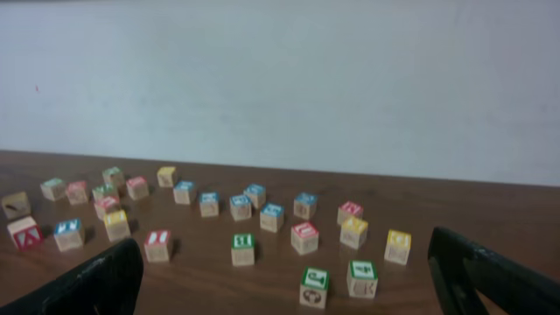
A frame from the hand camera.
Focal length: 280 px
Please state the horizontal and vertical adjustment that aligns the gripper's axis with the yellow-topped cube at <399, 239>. 17 cm to the right, 20 cm down.
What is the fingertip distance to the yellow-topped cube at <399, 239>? 36 cm.
